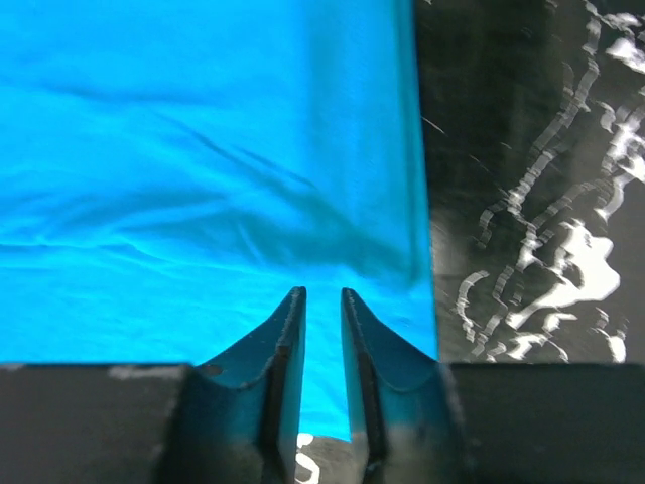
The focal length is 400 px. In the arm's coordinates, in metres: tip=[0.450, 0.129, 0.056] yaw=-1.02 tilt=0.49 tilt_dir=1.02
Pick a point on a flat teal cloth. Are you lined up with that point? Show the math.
Flat teal cloth: at (202, 151)
Going straight down, the gripper lands at: (344, 247)
Offset right in the picture ≈ -0.068 m
Offset up in the picture ≈ 0.043 m
Picture right, in the arm's axes = (cos(yaw), sin(yaw)) = (cos(-1.02), sin(-1.02)) = (0.523, -0.852)
Picture up, in the arm's axes = (-sin(yaw), cos(yaw)) = (0.852, 0.523)
Move = offset right × picture right + offset up × picture up = -0.068 × (0.523, -0.852) + 0.043 × (0.852, 0.523) = (0.001, 0.080) m
New position = tip + move = (0.450, 0.129) + (0.001, 0.080) = (0.451, 0.209) m
Distance to move = √(0.001² + 0.080²) = 0.080 m
Lined up (within 0.02 m)? 0.080 ≥ 0.02, so no
